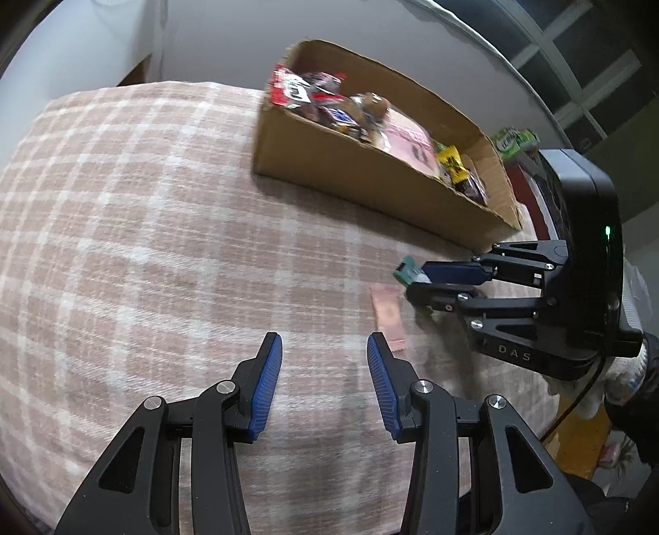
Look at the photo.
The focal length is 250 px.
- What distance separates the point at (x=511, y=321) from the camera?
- 10.7 cm
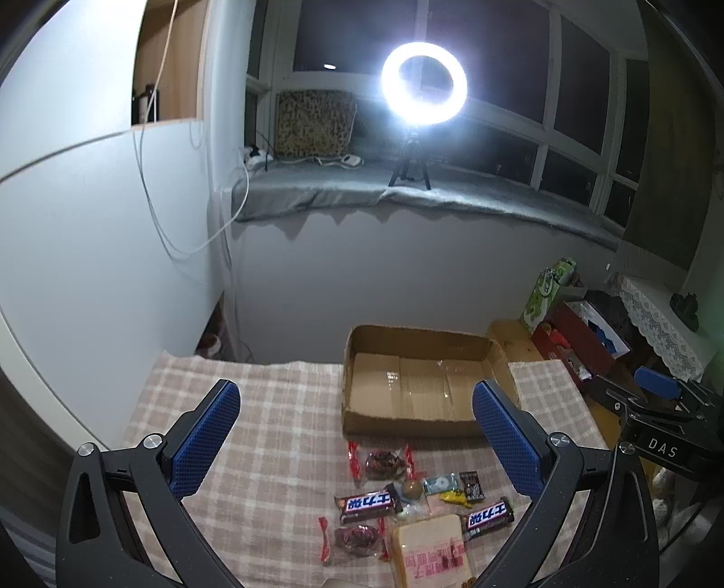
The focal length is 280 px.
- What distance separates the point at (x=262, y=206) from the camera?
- 68.0 cm
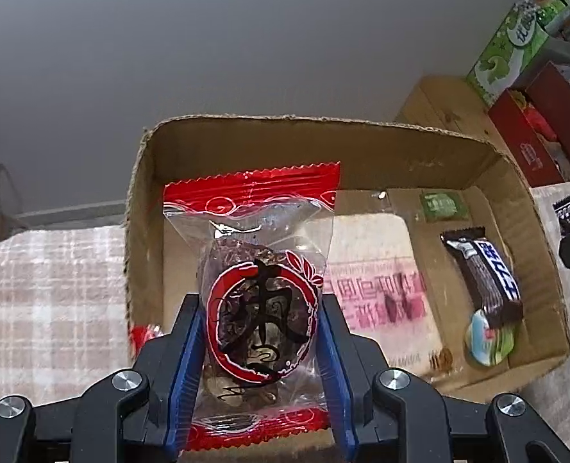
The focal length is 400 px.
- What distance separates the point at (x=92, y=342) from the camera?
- 20.2 cm
